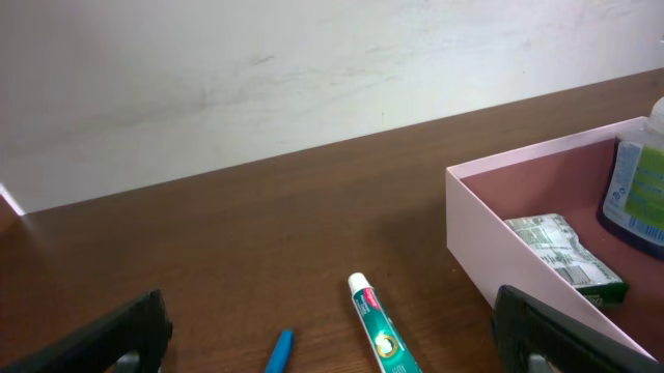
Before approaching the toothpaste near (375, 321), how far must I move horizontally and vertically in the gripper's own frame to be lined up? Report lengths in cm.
3.3 cm right and 13.5 cm down.
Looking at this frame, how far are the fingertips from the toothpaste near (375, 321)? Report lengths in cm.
About 18.2 cm.
